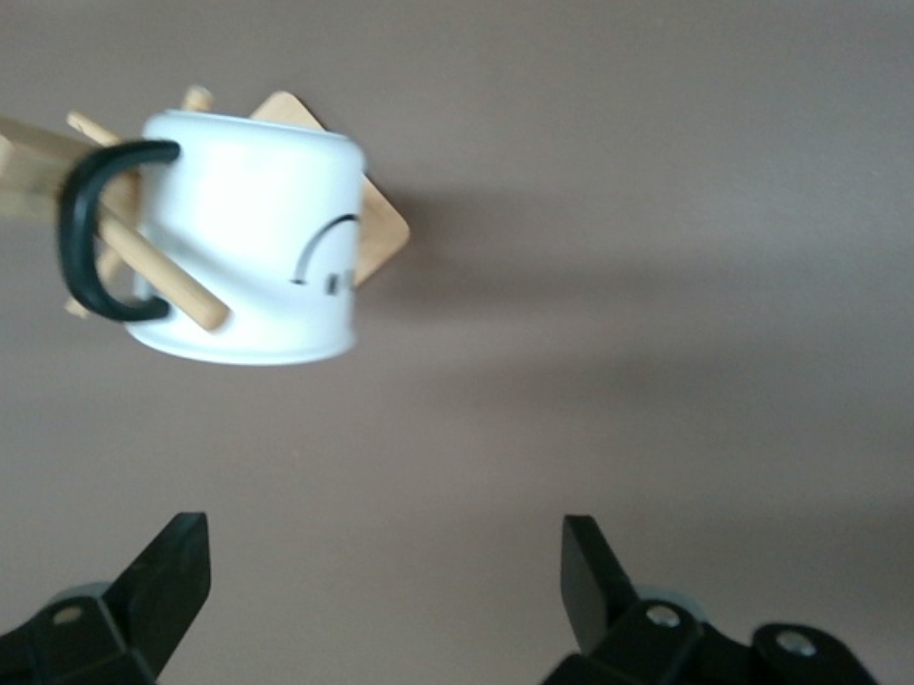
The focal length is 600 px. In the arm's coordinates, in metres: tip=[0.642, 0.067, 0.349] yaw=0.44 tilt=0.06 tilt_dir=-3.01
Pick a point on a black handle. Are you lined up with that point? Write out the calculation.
Black handle: pixel (84, 186)
Where the gripper would land: (436, 364)
Error right in the image ≈ -0.101 m
Error up in the image ≈ 0.106 m
Image right, in the arm's axes = (cos(yaw), sin(yaw)) = (cos(0.44), sin(0.44)) = (0.905, 0.426)
Image up, in the arm's axes = (-sin(yaw), cos(yaw)) = (-0.426, 0.905)
Move = error right × image right + error up × image up = -0.101 × (0.905, 0.426) + 0.106 × (-0.426, 0.905) = (-0.137, 0.053) m
Target = tip + move = (0.642, 0.067) + (-0.137, 0.053) = (0.505, 0.120) m
Distance to move = √((-0.137)² + 0.053²) = 0.147 m
Lined up (within 0.02 m)? 0.147 ≥ 0.02, so no
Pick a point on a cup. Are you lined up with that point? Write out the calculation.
Cup: pixel (249, 201)
Where the gripper would land: (436, 364)
Error right in the image ≈ -0.056 m
Error up in the image ≈ 0.102 m
Image right, in the arm's axes = (cos(yaw), sin(yaw)) = (cos(0.44), sin(0.44)) = (0.905, 0.426)
Image up, in the arm's axes = (-sin(yaw), cos(yaw)) = (-0.426, 0.905)
Move = error right × image right + error up × image up = -0.056 × (0.905, 0.426) + 0.102 × (-0.426, 0.905) = (-0.094, 0.068) m
Target = tip + move = (0.642, 0.067) + (-0.094, 0.068) = (0.548, 0.135) m
Distance to move = √((-0.094)² + 0.068²) = 0.116 m
Lined up (within 0.02 m)? 0.116 ≥ 0.02, so no
